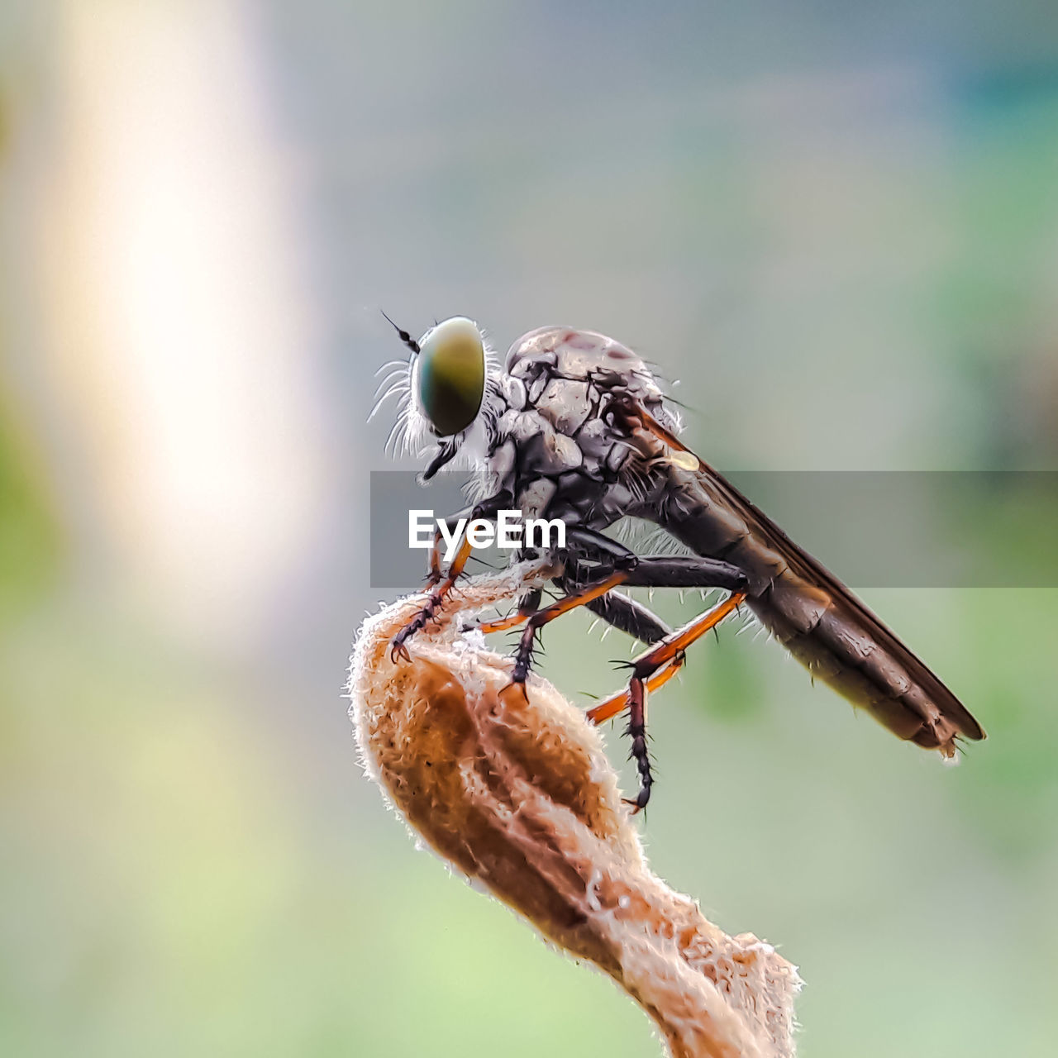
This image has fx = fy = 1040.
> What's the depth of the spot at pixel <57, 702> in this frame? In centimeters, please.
3 cm
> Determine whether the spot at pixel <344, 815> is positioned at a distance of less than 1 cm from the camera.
no
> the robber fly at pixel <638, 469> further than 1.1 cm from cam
yes
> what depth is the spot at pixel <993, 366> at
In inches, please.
1 in
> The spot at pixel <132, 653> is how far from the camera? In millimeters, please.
30 mm
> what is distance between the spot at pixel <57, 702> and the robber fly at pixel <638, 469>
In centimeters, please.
2 cm
